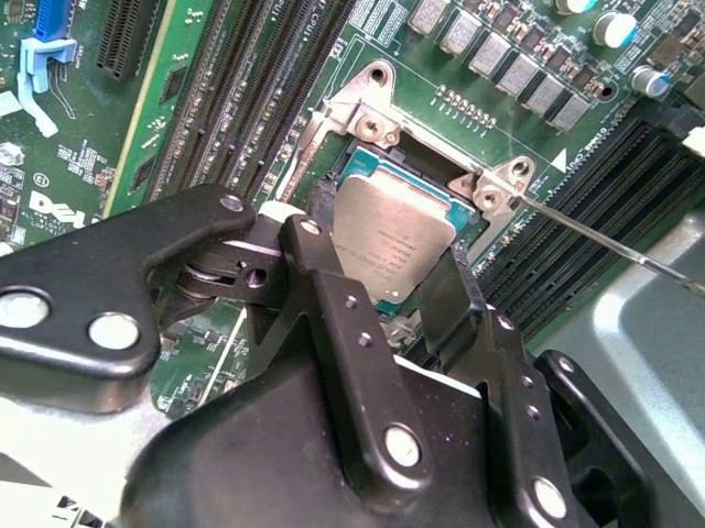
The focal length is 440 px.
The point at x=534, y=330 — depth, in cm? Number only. 18.2
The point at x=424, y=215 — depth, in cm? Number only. 14.5
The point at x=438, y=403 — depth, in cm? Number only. 8.4
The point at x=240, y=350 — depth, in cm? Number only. 19.4
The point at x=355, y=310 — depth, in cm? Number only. 8.3
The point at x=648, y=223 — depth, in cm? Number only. 15.4
